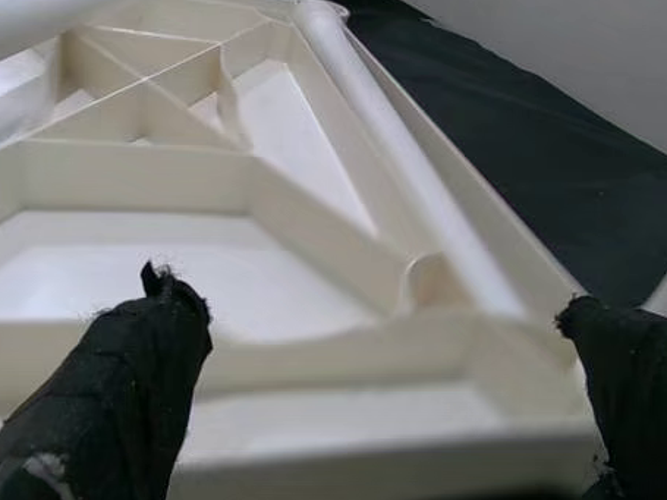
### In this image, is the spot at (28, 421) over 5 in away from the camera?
no

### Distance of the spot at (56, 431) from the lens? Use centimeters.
approx. 6.3 cm

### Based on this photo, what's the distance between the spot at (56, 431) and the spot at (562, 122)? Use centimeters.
approx. 51.1 cm

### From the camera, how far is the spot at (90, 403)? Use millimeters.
approx. 67 mm

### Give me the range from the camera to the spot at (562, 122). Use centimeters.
approx. 50.3 cm

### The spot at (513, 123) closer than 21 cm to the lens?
no

